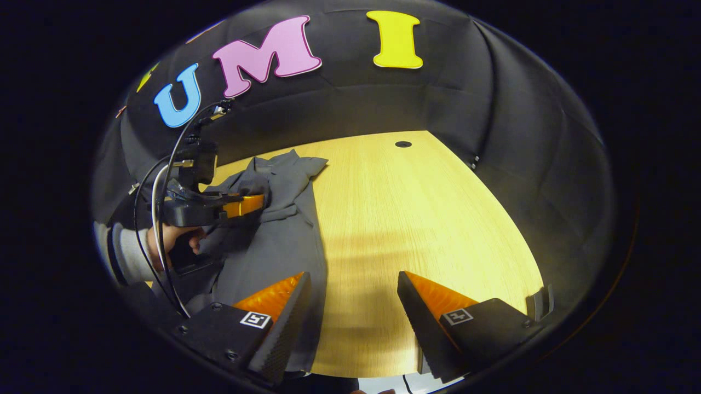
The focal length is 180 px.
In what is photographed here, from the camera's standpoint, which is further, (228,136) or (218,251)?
(228,136)

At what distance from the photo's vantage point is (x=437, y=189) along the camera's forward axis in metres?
0.32

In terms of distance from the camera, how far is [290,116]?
525 mm

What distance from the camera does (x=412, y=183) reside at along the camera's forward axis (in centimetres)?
35.3

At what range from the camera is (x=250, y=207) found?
0.27 m

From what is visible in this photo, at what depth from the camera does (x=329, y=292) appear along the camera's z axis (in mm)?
197

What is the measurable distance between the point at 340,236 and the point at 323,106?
492mm

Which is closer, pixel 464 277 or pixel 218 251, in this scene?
pixel 464 277

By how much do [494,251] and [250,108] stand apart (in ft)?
2.57

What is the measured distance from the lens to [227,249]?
270 mm

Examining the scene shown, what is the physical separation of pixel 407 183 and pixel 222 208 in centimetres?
34.2

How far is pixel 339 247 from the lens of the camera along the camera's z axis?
25.6cm

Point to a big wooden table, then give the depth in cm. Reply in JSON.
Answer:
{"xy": [438, 219], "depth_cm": 26.3}

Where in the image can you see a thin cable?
(160, 221)

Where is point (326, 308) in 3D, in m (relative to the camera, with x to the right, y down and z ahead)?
(-0.031, 0.151, 0.179)

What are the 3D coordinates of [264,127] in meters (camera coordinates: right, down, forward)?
(-0.324, -0.317, 0.547)

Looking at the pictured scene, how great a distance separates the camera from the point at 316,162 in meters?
0.44

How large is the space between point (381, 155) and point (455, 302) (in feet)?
1.50

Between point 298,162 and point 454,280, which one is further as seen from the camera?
point 298,162
